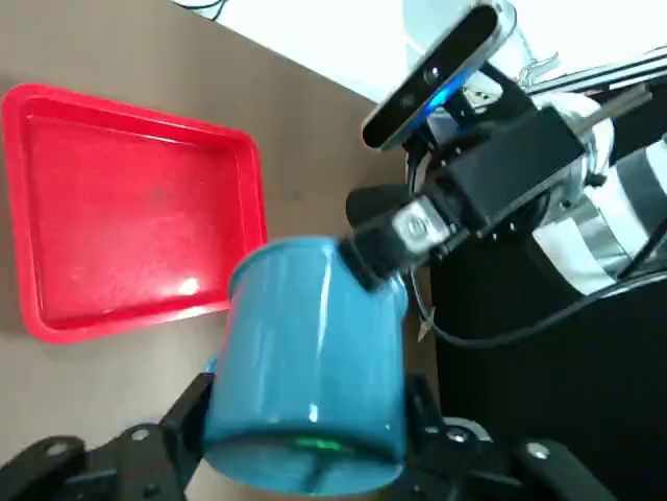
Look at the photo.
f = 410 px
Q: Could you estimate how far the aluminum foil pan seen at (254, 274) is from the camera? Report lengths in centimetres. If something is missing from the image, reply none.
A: none
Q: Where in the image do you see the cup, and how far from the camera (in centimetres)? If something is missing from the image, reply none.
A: (313, 354), 12.0 centimeters
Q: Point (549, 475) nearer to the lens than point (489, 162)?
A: Yes
